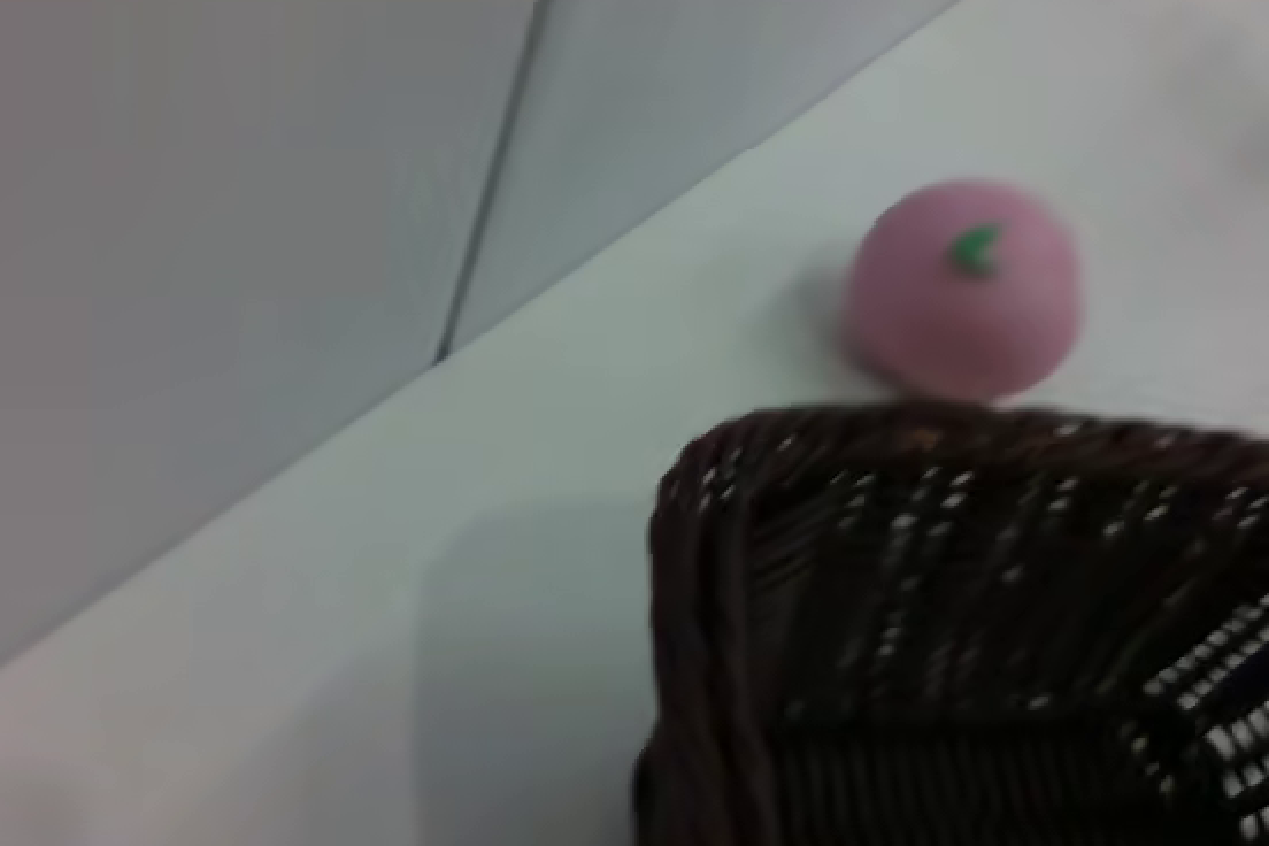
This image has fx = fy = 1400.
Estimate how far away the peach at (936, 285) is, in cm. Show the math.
Real size ≈ 6.6 cm
Edge pixels: (850, 273), (1080, 306)
Size in the image = sqrt((1080 - 850)^2 + (306 - 273)^2) = 232 px
Distance = focal length * real size / size in the image = 1400 * 6.6 / 232 = 39.8 cm
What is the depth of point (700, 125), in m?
0.437
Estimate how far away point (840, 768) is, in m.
0.360
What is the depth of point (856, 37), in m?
0.501
